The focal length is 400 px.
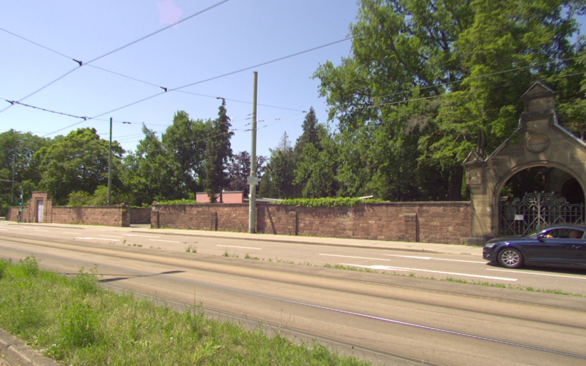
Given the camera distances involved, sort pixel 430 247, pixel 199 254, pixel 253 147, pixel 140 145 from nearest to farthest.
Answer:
pixel 199 254 < pixel 430 247 < pixel 253 147 < pixel 140 145

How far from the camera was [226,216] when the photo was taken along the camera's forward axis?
28349mm

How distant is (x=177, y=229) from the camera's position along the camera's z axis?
30.7 meters

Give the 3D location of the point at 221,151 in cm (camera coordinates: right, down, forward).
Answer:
(-658, -281, 3691)

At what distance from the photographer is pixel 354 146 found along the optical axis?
26.7 meters

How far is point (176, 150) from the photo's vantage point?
62232mm

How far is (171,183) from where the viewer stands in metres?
61.8

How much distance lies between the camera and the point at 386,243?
19.2 metres

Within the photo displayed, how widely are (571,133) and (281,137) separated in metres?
33.8

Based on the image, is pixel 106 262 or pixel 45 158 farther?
pixel 45 158

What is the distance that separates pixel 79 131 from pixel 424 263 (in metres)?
62.9

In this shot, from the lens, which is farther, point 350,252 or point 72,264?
point 350,252

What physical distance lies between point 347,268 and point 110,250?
10.3 m

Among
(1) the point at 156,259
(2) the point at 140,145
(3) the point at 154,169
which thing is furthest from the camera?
(2) the point at 140,145

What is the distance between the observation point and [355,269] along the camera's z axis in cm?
1153

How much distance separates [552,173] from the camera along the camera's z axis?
112 ft

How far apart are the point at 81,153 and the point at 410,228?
51.8 metres

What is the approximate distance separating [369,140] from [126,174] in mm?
46263

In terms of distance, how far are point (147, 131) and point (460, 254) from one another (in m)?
54.1

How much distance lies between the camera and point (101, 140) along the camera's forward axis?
213ft

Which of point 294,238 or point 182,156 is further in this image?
point 182,156

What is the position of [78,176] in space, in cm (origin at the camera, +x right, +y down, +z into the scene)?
(-2919, -92, 5308)

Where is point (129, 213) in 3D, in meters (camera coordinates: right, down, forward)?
(-15.51, 2.82, 37.16)
